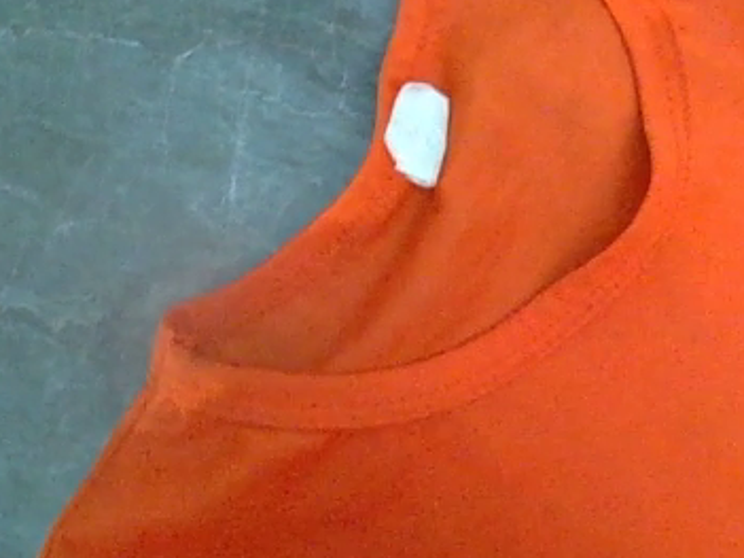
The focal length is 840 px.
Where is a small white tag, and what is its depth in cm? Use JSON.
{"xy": [418, 132], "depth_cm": 21.9}
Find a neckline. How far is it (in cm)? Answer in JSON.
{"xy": [507, 302], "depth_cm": 23.0}
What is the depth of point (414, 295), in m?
0.225
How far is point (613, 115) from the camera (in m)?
0.234
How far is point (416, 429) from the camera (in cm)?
22.8
